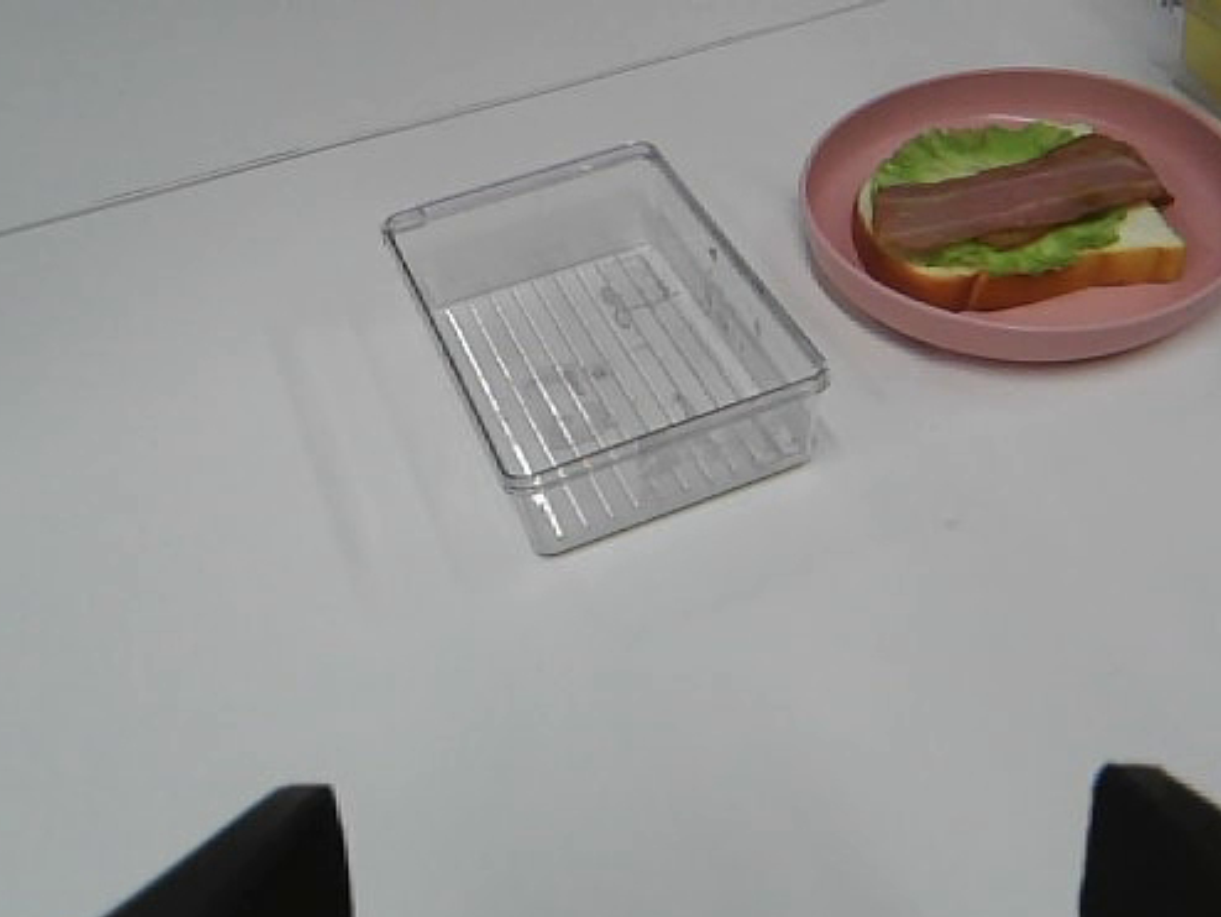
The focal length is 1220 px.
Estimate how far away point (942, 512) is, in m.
0.481
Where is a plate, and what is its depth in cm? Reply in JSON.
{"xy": [1093, 322], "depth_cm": 54.3}
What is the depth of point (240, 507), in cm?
50.1
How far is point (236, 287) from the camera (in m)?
0.599
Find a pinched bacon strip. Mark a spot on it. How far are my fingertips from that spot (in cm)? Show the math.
Where the fingertips would meet: pixel (706, 859), depth ≈ 12.1 cm
Pinched bacon strip: pixel (1093, 174), depth ≈ 56.4 cm
Forward = object depth - fingertip depth = 56.4 - 12.1 = 44.3 cm
Right of the fingertips ≈ 17.7 cm
Down from the fingertips ≈ -19.9 cm
Distance = √(forward² + right² + down²) = √(44.3² + 17.7² + (-19.9)²) = 51.7 cm
